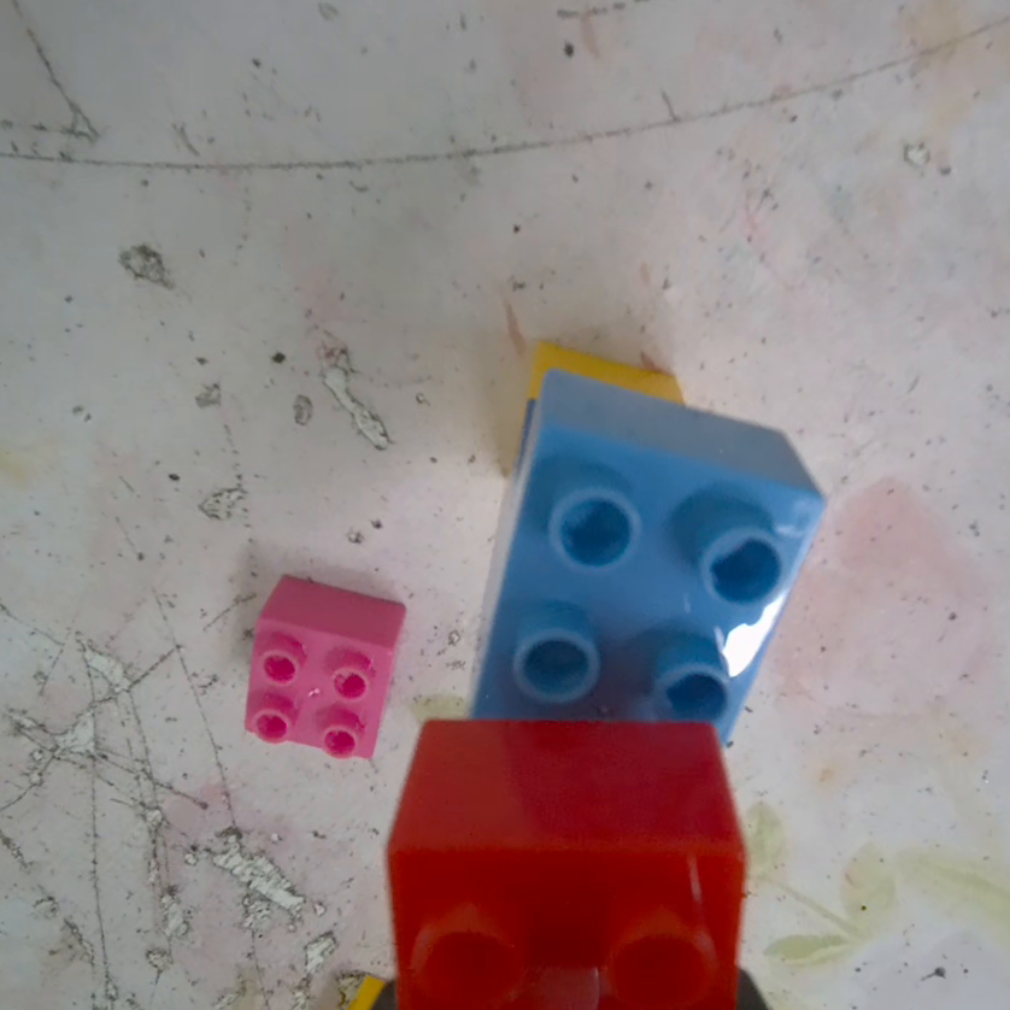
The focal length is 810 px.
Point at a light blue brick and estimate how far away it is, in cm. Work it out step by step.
Pixel: (664, 505)
Edges: (500, 539), (777, 615)
Size in pixels = √((777 - 500)² + (615 - 539)²) = 287 px
Actual size ≈ 3.1 cm
Distance from the camera = focal length · actual size / size in pixels = 810 · 3.1 / 287 = 8.7 cm
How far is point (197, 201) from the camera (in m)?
0.162
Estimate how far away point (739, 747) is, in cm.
22.2
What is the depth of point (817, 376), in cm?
17.7
